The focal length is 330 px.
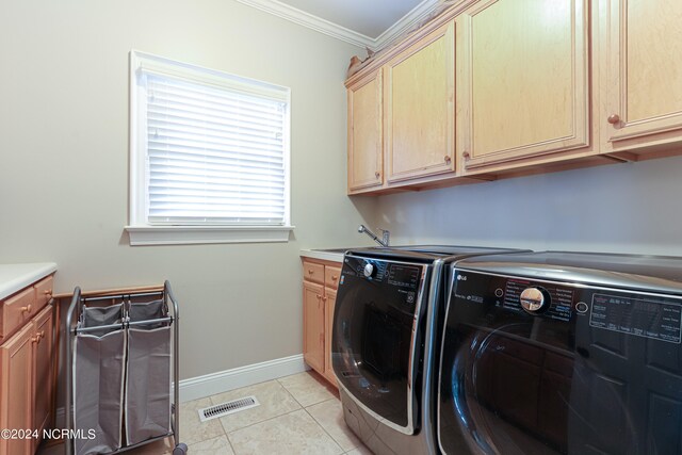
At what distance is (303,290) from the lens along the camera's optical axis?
8.23ft

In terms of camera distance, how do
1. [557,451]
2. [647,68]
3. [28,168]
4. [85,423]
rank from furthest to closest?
[28,168] > [85,423] > [647,68] > [557,451]

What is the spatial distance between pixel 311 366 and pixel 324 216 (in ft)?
3.69

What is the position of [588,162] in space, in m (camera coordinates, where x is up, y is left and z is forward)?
(0.30, -1.13, 1.50)

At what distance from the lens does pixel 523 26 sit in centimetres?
147

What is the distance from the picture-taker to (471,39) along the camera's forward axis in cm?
169

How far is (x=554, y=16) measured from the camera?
53.8 inches

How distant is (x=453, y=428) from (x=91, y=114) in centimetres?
231

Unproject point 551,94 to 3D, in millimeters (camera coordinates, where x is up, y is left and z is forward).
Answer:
(563, -889, 1389)

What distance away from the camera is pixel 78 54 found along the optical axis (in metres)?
1.79

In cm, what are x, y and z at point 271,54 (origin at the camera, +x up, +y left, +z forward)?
(125, 50, 238)

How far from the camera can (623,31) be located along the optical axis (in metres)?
1.18

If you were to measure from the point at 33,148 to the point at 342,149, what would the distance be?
190 cm

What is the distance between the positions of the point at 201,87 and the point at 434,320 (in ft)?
6.57

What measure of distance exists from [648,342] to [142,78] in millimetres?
2516

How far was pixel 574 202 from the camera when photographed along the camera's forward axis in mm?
1623

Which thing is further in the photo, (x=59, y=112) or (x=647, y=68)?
(x=59, y=112)

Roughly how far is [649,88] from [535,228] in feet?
2.63

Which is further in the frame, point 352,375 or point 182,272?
point 182,272

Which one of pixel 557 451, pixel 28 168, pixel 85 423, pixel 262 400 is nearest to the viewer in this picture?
pixel 557 451

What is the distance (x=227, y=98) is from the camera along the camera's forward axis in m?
2.24

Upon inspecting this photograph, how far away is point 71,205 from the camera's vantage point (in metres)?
1.78

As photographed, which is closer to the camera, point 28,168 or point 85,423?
point 85,423
